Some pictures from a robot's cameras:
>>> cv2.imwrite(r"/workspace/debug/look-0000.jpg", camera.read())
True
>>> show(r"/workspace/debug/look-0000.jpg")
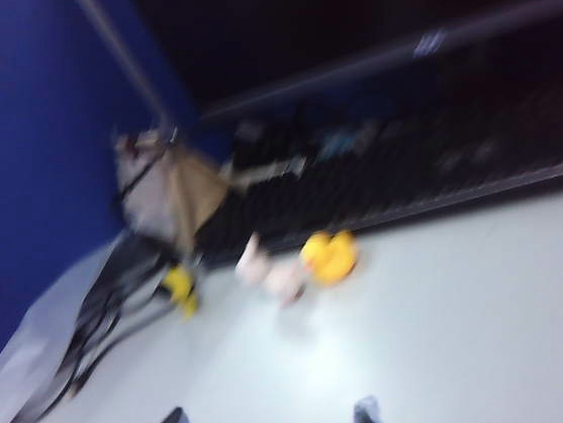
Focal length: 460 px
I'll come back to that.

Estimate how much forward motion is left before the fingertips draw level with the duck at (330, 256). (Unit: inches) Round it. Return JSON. {"value_in": 11}
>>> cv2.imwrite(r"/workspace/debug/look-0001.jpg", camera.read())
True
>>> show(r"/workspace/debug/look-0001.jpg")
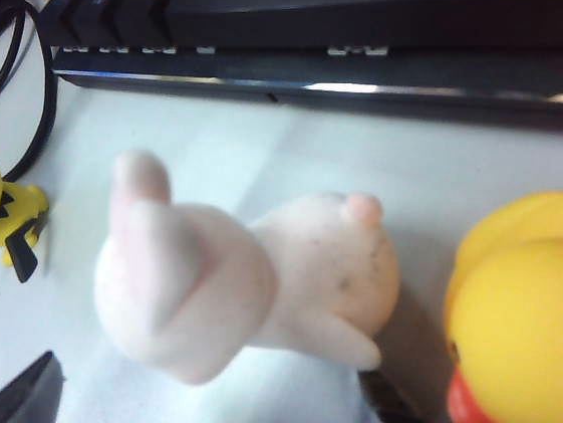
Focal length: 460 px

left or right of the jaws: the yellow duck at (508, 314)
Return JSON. {"value": "right"}
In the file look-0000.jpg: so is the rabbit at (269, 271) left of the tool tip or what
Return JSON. {"value": true}
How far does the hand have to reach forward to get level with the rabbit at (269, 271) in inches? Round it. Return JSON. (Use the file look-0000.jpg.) {"value_in": 11}
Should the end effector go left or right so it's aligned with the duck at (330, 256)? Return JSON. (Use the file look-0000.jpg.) {"value": "right"}
